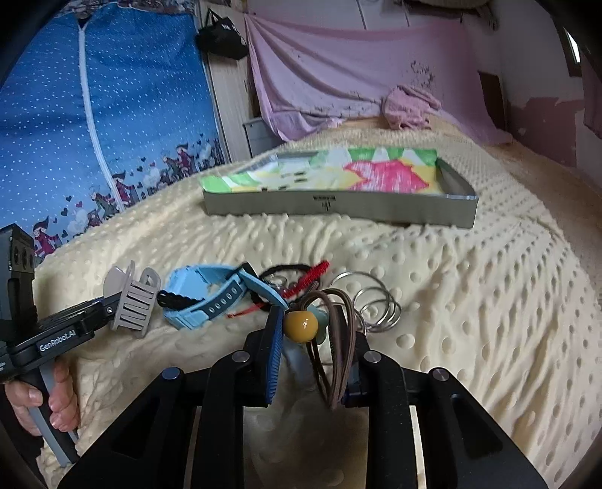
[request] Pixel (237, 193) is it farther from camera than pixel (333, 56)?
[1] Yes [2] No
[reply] [2]
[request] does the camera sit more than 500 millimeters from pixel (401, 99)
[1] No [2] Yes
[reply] [2]
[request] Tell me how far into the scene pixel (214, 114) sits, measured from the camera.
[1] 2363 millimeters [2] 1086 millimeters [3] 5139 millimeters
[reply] [2]
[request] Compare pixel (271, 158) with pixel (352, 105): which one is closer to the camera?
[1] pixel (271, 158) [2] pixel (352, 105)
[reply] [1]
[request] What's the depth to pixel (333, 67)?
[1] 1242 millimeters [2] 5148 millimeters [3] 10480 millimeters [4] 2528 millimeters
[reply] [1]
